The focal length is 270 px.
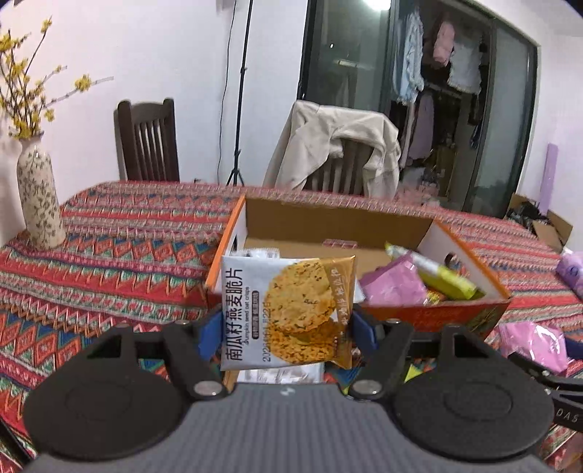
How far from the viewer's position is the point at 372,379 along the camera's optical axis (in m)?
0.064

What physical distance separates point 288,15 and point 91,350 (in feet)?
6.793

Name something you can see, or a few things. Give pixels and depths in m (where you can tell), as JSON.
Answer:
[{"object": "flower vase", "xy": [38, 204]}, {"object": "pink packet", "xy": [394, 284], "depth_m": 0.284}, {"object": "open cardboard box", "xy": [401, 218], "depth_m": 0.425}, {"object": "yellow-green packet", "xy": [445, 277], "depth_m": 0.290}]

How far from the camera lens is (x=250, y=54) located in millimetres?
1465

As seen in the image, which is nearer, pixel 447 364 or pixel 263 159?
pixel 447 364

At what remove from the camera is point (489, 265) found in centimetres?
44.3

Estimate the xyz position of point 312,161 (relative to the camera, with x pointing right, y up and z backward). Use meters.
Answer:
(0.103, 0.352, -1.145)

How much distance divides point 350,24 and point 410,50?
810 mm

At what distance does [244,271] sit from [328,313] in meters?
0.044

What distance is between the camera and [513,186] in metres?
2.017

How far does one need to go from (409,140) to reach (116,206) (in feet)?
10.610

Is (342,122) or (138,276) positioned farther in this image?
(342,122)

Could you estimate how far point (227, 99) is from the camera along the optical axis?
1556 mm

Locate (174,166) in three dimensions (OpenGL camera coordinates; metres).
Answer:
(-0.492, 0.329, -1.076)

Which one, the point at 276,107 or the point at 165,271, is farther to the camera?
the point at 276,107

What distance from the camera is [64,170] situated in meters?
0.471

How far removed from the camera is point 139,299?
0.921 ft

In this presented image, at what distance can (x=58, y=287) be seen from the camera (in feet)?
0.864
